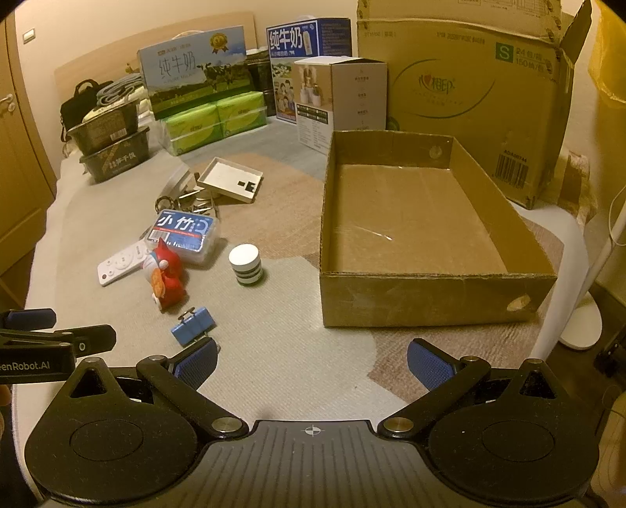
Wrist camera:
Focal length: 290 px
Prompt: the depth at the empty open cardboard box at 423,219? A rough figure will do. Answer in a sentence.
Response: The camera sees the empty open cardboard box at 423,219 at a depth of 0.36 m.

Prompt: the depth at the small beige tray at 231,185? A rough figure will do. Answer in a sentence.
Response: The camera sees the small beige tray at 231,185 at a depth of 0.42 m.

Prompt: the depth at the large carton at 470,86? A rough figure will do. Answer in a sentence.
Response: The camera sees the large carton at 470,86 at a depth of 0.34 m.

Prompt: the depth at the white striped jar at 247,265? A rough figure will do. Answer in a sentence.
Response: The camera sees the white striped jar at 247,265 at a depth of 0.28 m.

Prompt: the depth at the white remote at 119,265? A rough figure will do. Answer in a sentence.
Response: The camera sees the white remote at 119,265 at a depth of 0.32 m.

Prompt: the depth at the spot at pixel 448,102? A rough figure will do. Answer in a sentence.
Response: The camera sees the spot at pixel 448,102 at a depth of 0.39 m.

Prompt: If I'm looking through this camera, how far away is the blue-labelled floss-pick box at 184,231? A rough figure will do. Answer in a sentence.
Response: Relative to the camera, the blue-labelled floss-pick box at 184,231 sits at a depth of 0.31 m.

